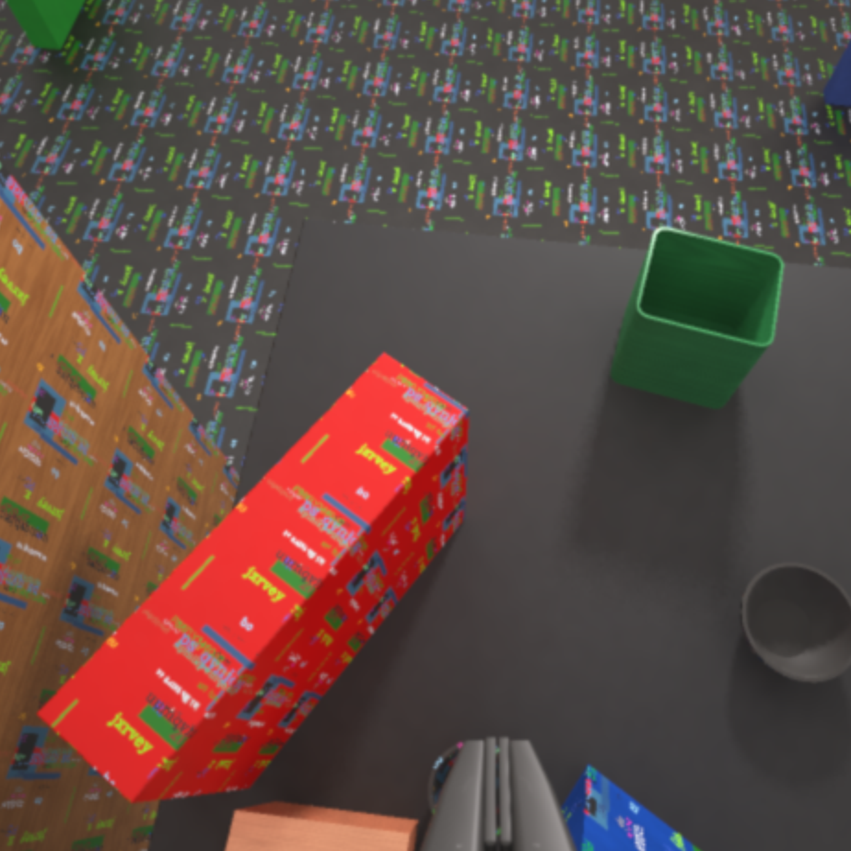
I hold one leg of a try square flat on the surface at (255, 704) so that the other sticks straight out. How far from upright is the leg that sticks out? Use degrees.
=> 90
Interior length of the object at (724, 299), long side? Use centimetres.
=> 10.4
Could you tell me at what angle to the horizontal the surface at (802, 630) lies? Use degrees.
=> 1
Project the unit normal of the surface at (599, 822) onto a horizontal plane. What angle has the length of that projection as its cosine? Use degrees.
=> 21
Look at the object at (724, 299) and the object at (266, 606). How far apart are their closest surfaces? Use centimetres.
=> 19.1
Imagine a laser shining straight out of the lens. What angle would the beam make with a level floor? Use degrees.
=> 62
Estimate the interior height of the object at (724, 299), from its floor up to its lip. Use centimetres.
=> 9.7
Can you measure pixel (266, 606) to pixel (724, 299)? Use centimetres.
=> 48.4
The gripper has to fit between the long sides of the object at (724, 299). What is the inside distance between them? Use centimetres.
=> 9.1
